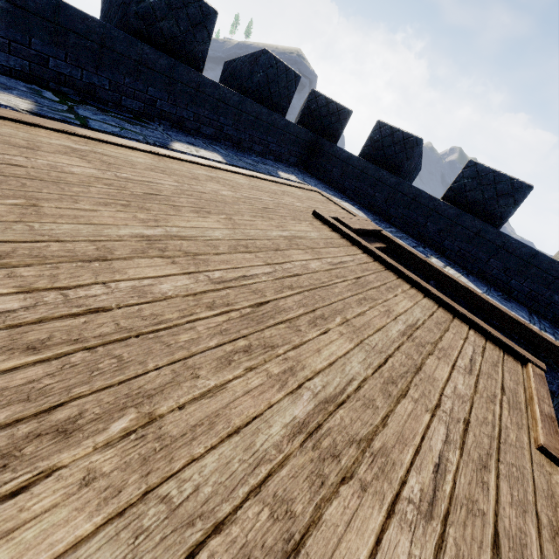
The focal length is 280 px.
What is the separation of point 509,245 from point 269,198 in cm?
514

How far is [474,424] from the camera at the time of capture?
172cm

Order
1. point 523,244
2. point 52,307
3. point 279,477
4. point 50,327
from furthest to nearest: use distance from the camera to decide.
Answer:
point 523,244 → point 52,307 → point 50,327 → point 279,477

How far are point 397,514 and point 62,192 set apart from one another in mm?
2550

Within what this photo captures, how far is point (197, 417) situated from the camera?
3.39ft

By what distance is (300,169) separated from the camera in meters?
8.41

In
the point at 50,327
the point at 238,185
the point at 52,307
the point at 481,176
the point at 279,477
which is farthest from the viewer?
the point at 481,176

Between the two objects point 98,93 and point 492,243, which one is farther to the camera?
point 492,243

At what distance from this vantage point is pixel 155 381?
1.07 m

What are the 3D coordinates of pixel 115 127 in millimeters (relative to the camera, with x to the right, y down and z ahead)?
(-2132, -1973, 3639)

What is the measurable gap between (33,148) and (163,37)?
375 cm

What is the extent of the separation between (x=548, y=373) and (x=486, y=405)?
3799 mm

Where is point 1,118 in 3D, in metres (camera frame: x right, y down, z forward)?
(-2.37, -1.37, 2.38)

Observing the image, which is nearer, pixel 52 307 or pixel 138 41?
pixel 52 307

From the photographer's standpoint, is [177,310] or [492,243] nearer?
[177,310]

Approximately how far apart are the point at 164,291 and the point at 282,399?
2.73 feet

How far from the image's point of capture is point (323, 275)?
2609 mm

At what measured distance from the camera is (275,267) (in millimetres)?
2314

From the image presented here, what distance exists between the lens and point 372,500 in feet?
3.47

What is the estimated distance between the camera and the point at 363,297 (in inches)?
102

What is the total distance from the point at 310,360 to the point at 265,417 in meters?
0.48

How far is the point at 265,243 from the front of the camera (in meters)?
2.64

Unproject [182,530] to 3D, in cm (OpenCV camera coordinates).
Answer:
(-27, 68, 76)
